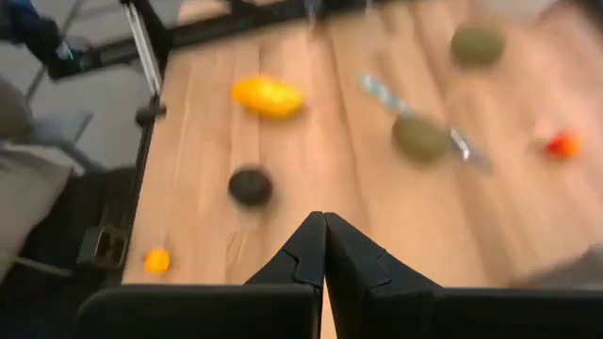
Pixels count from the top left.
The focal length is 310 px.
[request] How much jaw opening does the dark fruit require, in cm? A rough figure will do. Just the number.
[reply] 6
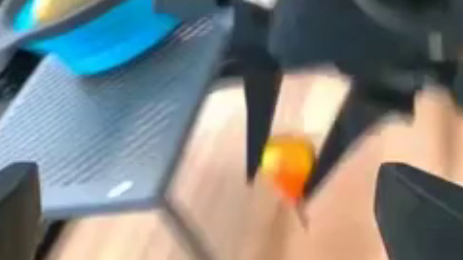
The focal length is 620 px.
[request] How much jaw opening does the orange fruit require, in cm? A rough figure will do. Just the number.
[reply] 3
